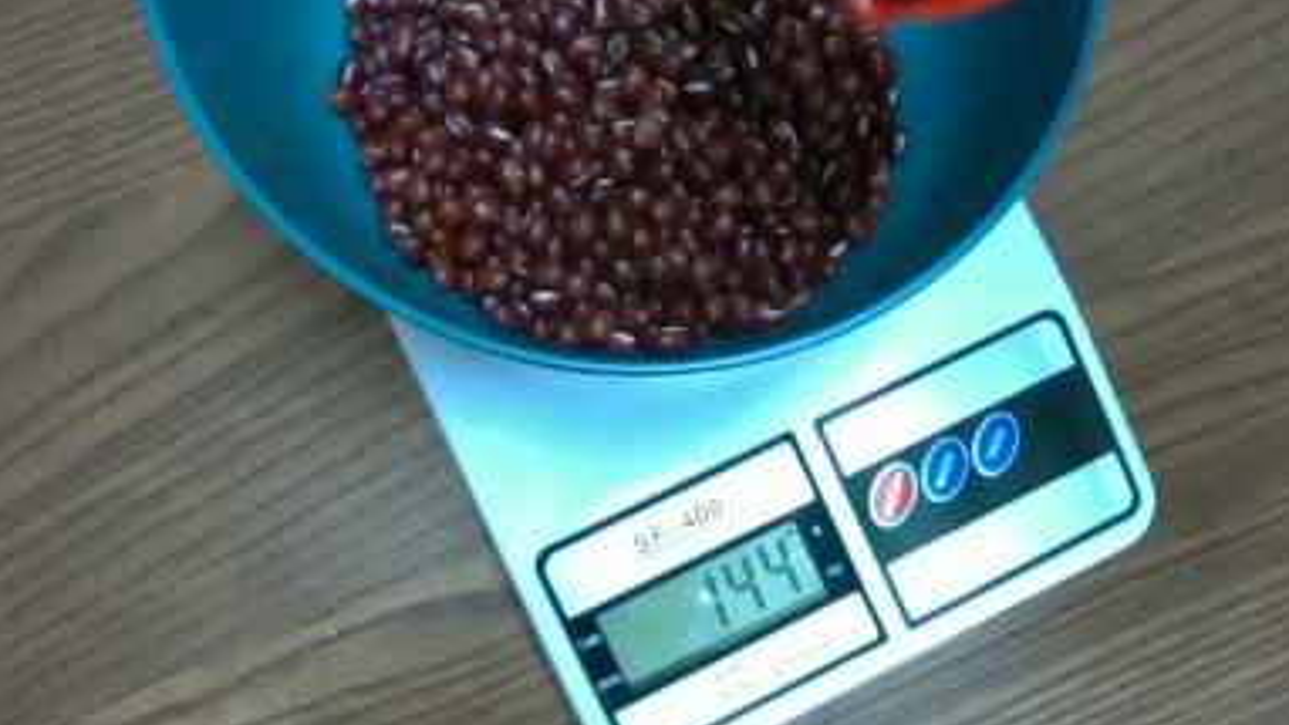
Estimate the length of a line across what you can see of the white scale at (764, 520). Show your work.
True size ≈ 15.0 cm
Edges: (508, 564), (1071, 302)
Size in the image = √((1071 - 508)² + (564 - 302)²) = 621 px
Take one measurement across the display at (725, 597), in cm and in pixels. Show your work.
True size ≈ 5.1 cm
Edges: (613, 650), (808, 559)
Size in the image = √((808 - 613)² + (650 - 559)²) = 215 px
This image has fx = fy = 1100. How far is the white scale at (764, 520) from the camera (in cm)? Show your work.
Distance from the camera = focal length · true size / size in the image = 1100 · 15.0 / 621 = 26.6 cm
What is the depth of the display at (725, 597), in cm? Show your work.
Distance from the camera = focal length · true size / size in the image = 1100 · 5.1 / 215 = 26.1 cm
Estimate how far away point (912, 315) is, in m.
0.27
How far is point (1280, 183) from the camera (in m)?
0.30
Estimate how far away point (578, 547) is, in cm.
25.4
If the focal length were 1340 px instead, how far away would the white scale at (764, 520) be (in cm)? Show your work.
Distance from the camera = focal length · true size / size in the image = 1340 · 15.0 / 621 = 32.4 cm
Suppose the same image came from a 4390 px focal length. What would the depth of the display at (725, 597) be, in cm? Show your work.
Distance from the camera = focal length · true size / size in the image = 4390 · 5.1 / 215 = 104.1 cm
